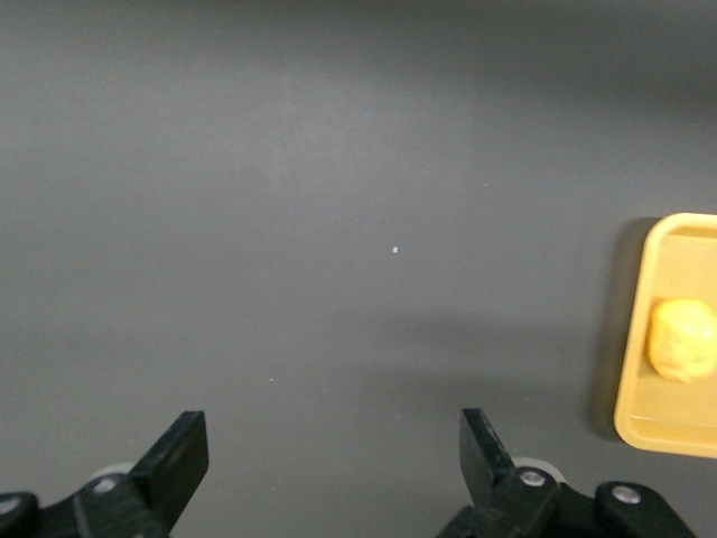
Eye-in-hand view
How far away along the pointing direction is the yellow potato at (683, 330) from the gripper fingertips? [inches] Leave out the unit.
10.8
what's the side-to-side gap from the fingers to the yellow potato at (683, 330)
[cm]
right by 33.8
